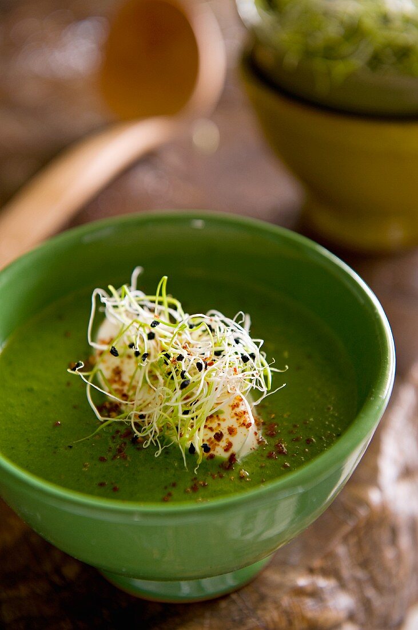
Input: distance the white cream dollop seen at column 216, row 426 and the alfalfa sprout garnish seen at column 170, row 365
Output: 2.3 cm
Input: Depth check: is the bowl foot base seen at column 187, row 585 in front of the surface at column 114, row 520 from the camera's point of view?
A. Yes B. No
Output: B.
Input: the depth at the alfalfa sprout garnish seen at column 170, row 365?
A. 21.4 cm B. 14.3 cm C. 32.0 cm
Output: C.
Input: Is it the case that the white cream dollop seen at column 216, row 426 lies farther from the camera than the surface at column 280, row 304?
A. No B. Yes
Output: A.
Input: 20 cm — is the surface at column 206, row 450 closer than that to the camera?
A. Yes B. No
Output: B.
